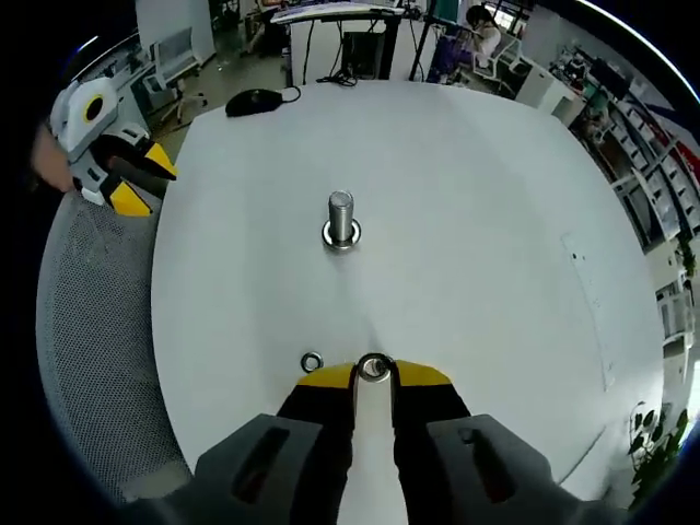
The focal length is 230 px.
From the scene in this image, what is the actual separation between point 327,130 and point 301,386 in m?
0.33

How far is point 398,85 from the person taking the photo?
0.39 meters

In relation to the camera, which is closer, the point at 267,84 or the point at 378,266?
the point at 378,266

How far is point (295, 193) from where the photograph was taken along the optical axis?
251mm

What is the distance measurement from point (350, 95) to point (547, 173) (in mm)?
423

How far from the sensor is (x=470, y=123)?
360 millimetres

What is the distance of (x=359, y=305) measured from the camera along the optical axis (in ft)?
0.68

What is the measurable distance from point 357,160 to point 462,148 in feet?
0.59

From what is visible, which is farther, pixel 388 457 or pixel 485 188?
pixel 485 188

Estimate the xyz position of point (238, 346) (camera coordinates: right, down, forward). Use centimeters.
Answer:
(-11.6, 7.8, 18.0)

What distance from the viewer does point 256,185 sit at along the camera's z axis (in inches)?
9.89

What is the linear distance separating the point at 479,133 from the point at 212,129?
49.2cm

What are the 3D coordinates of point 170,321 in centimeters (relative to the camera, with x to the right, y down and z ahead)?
(-21.0, 6.4, 17.7)

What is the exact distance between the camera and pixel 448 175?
11.26 inches

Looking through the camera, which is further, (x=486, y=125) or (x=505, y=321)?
(x=486, y=125)

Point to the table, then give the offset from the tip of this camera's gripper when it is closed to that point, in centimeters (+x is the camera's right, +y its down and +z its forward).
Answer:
[492,218], offset (15.6, -11.2, 13.7)

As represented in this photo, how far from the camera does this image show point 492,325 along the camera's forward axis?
210mm

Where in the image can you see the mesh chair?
[94,350]

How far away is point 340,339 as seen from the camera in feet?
0.64
